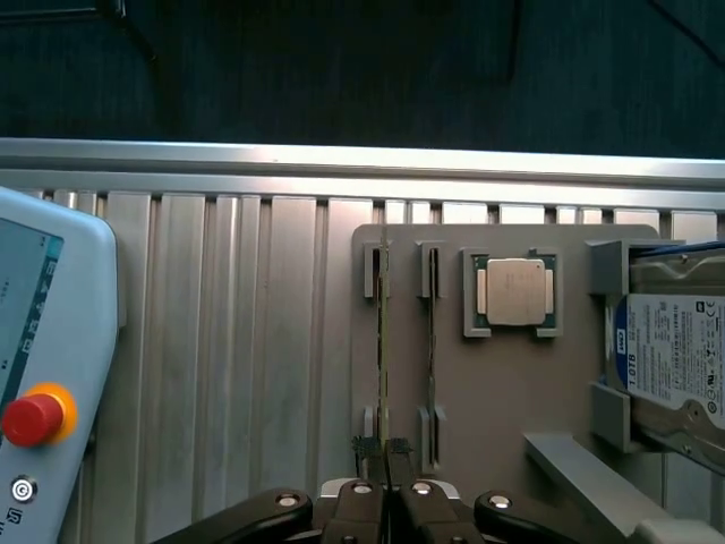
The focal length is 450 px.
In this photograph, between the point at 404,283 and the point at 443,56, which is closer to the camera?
the point at 404,283

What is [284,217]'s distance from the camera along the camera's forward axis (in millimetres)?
315

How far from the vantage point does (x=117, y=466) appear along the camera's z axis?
31.1cm

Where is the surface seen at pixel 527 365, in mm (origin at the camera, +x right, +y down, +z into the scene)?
(112, 59, 300)

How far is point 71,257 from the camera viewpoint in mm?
275

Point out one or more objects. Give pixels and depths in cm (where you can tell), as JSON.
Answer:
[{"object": "blue label", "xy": [621, 341], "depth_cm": 27.3}, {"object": "silver processor", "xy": [514, 292], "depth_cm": 28.8}, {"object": "slatted table", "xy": [228, 373], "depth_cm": 31.2}, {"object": "red stop button", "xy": [31, 417], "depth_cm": 25.5}, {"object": "ram", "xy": [383, 330]}]

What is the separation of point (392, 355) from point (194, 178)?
187mm

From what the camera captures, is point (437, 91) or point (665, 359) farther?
point (437, 91)

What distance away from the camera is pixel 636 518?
0.622 ft

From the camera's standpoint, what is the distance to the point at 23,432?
10.02 inches

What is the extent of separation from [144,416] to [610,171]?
37.0 cm

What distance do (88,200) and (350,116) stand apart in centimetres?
95.6

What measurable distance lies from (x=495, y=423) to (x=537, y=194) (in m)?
0.160

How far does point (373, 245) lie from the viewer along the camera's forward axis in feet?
0.926

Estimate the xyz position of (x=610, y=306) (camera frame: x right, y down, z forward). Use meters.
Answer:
(0.161, 0.019, 0.286)

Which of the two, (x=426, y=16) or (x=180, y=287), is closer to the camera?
(x=180, y=287)

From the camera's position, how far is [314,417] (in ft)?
1.014

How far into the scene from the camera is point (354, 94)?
1.185 meters
